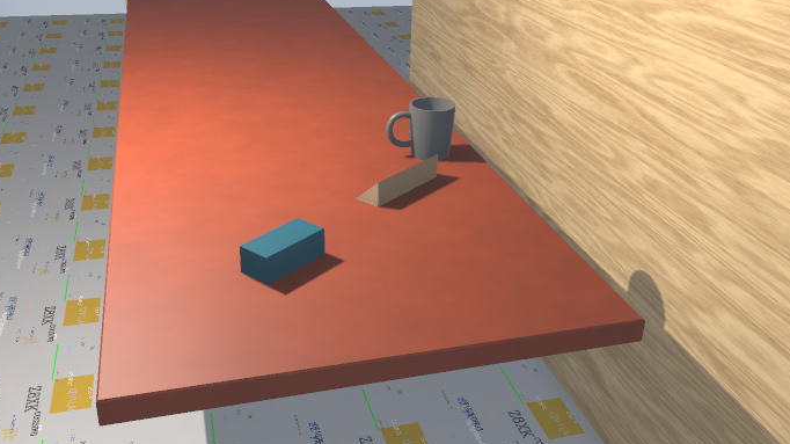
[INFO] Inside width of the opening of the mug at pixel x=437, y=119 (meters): 0.066
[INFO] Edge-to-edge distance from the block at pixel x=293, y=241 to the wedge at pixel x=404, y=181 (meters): 0.148
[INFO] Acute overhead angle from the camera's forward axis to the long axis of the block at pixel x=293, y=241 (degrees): 37
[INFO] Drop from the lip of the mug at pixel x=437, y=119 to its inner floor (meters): 0.081
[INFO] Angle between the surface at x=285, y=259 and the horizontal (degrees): 90
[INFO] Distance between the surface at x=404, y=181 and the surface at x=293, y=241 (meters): 0.261
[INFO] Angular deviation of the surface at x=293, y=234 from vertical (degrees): 90
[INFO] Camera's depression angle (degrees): 27
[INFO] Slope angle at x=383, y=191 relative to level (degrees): 90
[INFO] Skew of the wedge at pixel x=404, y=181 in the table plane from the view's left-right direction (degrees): 52
